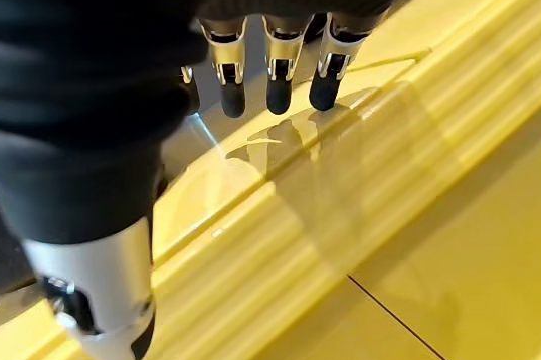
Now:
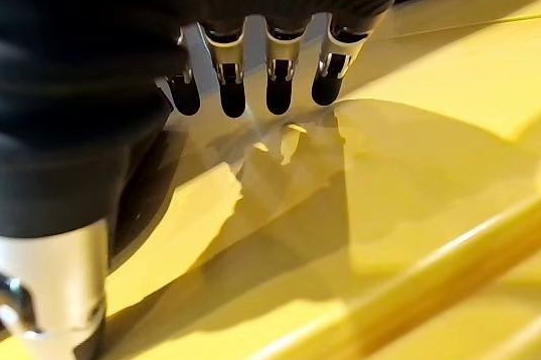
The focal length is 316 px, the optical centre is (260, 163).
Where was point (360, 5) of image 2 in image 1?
on the gripper
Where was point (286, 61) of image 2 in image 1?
on the gripper
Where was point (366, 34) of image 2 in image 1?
on the gripper
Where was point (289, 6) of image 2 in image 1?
on the gripper
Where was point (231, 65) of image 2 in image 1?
on the gripper
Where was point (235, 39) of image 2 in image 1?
on the gripper
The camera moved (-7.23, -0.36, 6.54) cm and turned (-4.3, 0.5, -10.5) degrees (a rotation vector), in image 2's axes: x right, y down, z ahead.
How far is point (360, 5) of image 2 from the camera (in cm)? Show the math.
In image 1: it moves with the camera, so can't triangulate
Estimated depth ≈ 8.0 cm
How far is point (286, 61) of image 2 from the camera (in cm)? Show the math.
In image 1: it moves with the camera, so can't triangulate
Estimated depth ≈ 14.1 cm
